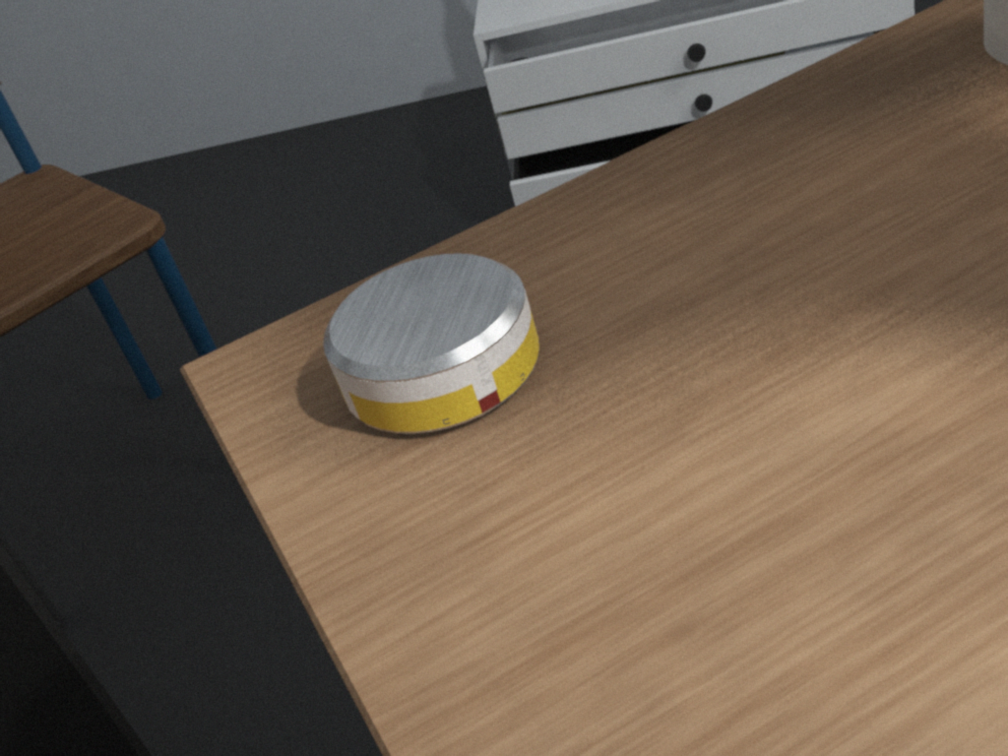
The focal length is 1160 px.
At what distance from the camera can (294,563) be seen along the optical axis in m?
0.421

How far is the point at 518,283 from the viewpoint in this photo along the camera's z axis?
0.470 metres

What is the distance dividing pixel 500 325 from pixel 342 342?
65 mm

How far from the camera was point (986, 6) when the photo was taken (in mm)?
586

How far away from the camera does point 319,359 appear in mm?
523

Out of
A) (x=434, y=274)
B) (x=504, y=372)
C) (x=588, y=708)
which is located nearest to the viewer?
(x=588, y=708)

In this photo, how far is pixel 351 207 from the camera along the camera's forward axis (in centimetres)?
249.0

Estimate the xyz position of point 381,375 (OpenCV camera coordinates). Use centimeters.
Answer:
(-4.7, -0.1, 44.3)

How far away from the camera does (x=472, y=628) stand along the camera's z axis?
0.376 m

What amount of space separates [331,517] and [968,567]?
0.222 meters

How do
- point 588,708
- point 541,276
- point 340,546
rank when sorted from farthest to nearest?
1. point 541,276
2. point 340,546
3. point 588,708

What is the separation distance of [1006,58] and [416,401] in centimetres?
35.8

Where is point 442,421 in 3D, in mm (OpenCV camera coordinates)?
(-24, 17, 452)

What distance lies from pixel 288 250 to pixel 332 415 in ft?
6.470

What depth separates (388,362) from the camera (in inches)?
17.49

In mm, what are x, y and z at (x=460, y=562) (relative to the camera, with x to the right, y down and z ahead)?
(-15, 64, 401)

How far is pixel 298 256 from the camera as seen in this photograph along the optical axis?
2.372 m

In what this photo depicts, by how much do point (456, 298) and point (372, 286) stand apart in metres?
0.044

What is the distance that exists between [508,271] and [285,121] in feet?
8.396

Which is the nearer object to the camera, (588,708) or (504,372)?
(588,708)

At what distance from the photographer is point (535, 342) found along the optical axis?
476mm

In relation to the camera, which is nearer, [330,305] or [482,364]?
[482,364]
